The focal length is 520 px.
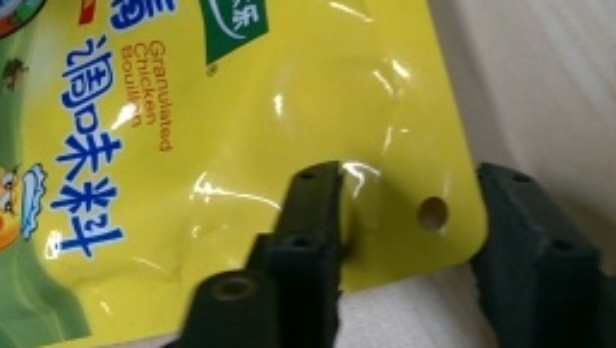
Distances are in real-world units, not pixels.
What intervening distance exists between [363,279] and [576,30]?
0.236 ft

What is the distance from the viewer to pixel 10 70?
0.158 meters

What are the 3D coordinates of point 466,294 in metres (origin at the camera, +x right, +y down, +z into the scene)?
(0.035, 0.026, 0.111)

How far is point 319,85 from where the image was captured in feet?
0.378

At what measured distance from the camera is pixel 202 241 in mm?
121

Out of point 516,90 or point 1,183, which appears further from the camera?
point 1,183

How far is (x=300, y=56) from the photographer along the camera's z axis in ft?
0.386

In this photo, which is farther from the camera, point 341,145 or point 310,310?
point 341,145

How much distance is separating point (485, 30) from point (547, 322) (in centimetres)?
7.5

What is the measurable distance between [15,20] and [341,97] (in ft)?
0.365

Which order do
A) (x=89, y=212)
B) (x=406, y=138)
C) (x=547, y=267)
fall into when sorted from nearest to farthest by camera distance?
1. (x=547, y=267)
2. (x=406, y=138)
3. (x=89, y=212)

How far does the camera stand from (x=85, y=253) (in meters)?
0.130

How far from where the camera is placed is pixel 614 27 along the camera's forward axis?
0.105 metres

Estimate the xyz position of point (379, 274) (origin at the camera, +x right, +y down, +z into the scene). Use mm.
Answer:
(13, 18, 91)

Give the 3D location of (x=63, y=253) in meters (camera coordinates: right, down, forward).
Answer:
(-0.059, 0.019, 0.133)

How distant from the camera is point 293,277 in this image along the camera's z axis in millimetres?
71

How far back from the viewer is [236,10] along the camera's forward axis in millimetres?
129

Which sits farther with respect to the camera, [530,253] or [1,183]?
[1,183]

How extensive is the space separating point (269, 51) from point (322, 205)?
53 mm

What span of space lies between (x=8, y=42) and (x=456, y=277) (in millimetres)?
145

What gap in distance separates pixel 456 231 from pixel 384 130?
0.102ft

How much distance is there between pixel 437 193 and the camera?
98 millimetres

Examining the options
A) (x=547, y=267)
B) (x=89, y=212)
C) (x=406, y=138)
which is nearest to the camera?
(x=547, y=267)
